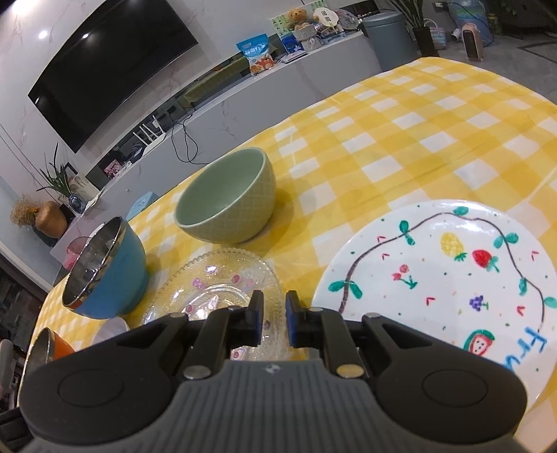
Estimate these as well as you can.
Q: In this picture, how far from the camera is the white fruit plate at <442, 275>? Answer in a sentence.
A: The depth is 122 mm.
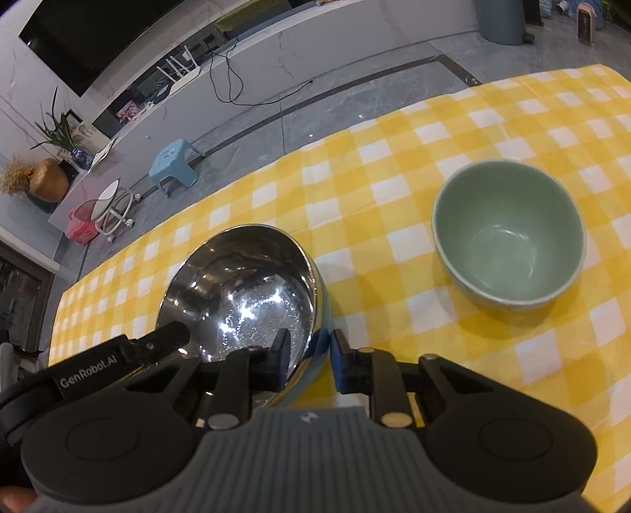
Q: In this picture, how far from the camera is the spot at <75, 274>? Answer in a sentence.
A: The depth is 1534 mm.
